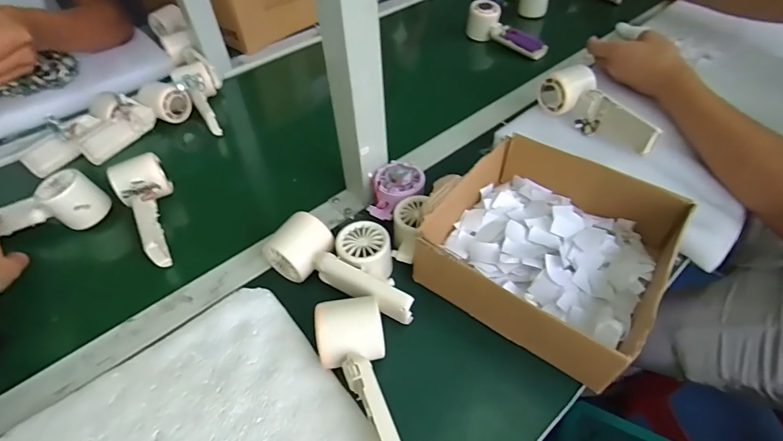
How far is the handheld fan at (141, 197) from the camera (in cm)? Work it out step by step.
Opposite edges: (120, 162), (172, 265)
Actual size ≈ 13.6 cm
Apparent size = sqrt((172 - 120)^2 + (265 - 162)^2) = 115 px
Focal length ≈ 420 px
Distance from the camera = focal length * actual size / apparent size = 420 * 13.6 / 115 = 49.7 cm
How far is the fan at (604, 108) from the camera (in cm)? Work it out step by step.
Opposite edges: (546, 77), (655, 141)
Actual size ≈ 16.4 cm
Apparent size = sqrt((655 - 546)^2 + (141 - 77)^2) = 126 px
Distance from the camera = focal length * actual size / apparent size = 420 * 16.4 / 126 = 54.7 cm
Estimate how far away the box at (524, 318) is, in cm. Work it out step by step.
Opposite edges: (429, 213), (644, 345)
Actual size ≈ 25.9 cm
Apparent size = sqrt((644 - 429)^2 + (345 - 213)^2) = 252 px
Distance from the camera = focal length * actual size / apparent size = 420 * 25.9 / 252 = 43.2 cm
